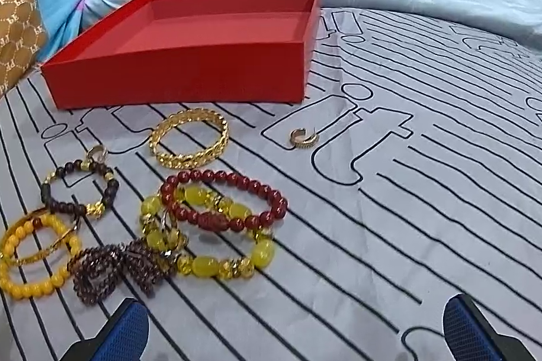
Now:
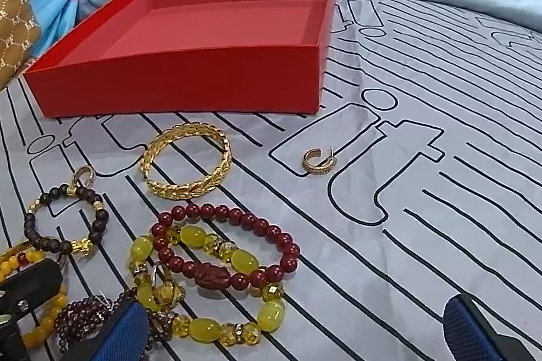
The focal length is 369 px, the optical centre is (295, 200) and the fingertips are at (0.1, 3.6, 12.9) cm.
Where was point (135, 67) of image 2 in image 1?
[145, 62]
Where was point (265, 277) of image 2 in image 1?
[258, 221]
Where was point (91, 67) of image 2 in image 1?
[103, 61]
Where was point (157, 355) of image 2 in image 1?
[162, 291]
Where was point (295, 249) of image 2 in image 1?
[283, 202]
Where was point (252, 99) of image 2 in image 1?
[246, 91]
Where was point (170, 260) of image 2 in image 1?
[177, 211]
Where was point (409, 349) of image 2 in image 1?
[384, 281]
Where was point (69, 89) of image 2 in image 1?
[82, 81]
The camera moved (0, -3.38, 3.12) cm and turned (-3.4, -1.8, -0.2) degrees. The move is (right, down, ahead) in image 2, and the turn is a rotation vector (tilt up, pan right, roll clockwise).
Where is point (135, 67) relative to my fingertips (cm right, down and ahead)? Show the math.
Match in image 1: (145, 62)
Lens distortion: too large to triangulate
Depth ≈ 22.2 cm
Right of the camera ≈ -10.9 cm
Down from the camera ≈ -9.1 cm
Offset = (right, down, depth) − fingertips = (-10.9, -9.1, 22.2) − (0.1, 3.6, 12.9) = (-11.0, -12.7, 9.3) cm
Between the fingers? no
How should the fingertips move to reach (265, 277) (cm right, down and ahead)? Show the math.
Match in image 1: (258, 221)
Lens distortion: small
Corrected for the turn = (258, 221) rotated by (3.4, 1.8, 0.2) degrees = (270, 199)
Shift in y = 199 − 277 = -78 px
Pixels from centre = 199 − 200 = -1 px
Depth = (focal length × move down − pixels from centre × move ahead) ÷ shift = (369 × (-3.38) − (-1) × 3.12) ÷ (-78) = (-1247.22 − (-3.12)) ÷ (-78) = -1244.1 ÷ (-78) = 15.9 cm
Right of the camera = (x − centre x) × depth ÷ focal length = (265 − 295) × 15.9 ÷ 369 = -1.3 cm
Down from the camera = (y − centre y) × depth ÷ focal length = (277 − 200) × 15.9 ÷ 369 = 3.3 cm
Offset = (right, down, depth) − fingertips = (-1.3, 3.3, 15.9) − (0.1, 3.6, 12.9) = (-1.4, -0.3, 3.0) cm
Between the fingers? no
